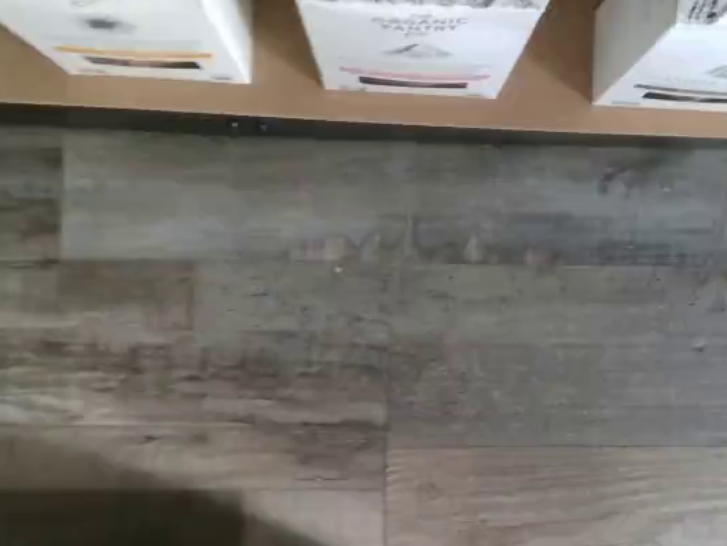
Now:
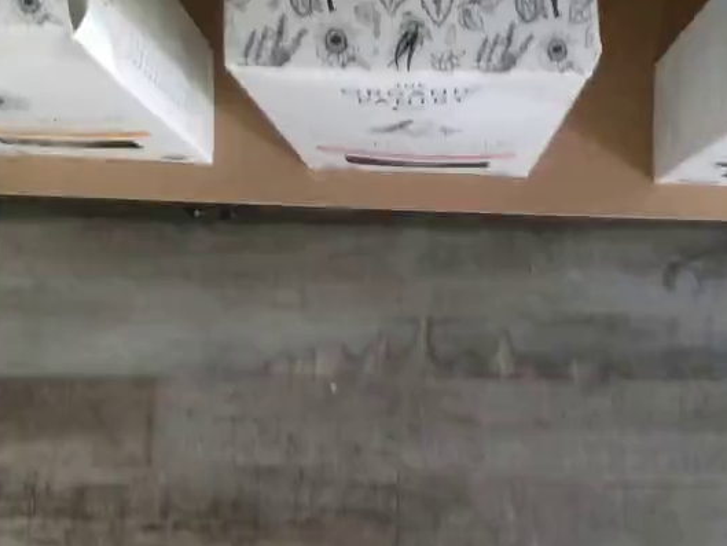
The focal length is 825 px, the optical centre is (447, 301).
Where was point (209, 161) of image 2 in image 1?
[247, 82]
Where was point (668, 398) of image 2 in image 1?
[601, 279]
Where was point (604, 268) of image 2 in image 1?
[553, 178]
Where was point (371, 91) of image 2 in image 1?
[392, 20]
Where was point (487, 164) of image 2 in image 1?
[466, 85]
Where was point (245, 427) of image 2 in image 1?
[268, 300]
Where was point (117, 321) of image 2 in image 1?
[163, 214]
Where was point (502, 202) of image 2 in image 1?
[475, 118]
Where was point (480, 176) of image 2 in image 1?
[459, 97]
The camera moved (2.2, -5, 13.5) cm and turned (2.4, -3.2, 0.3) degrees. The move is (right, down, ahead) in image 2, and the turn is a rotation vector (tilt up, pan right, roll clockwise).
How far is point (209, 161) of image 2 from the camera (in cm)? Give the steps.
Same point in image 1: (247, 82)
Lens distortion: small
Corrected for the turn = (247, 82) rotated by (-2.4, 3.2, -0.3) degrees = (296, 122)
Parallax in x = 296 - 209 = 87 px
Pixels from centre = 296 - 447 = -151 px
Depth = (focal length × move right - pixels from centre × move ahead) / parallax = (825 × 2.2 - (-151) × 13.5) / 87 = (1815 - (-2038.5)) / 87 = 3853.5 / 87 = 44.3 cm
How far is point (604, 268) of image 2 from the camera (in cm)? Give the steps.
Same point in image 1: (553, 178)
Lens distortion: small
Corrected for the turn = (553, 178) rotated by (-2.4, 3.2, -0.3) degrees = (599, 212)
Parallax in y = 212 - 268 = -56 px
Pixels from centre = 212 - 301 = -89 px
Depth = (focal length × move down - pixels from centre × move ahead) / parallax = (825 × (-5) - (-89) × 13.5) / (-56) = (-4125 - (-1201.5)) / (-56) = -2923.5 / (-56) = 52.2 cm
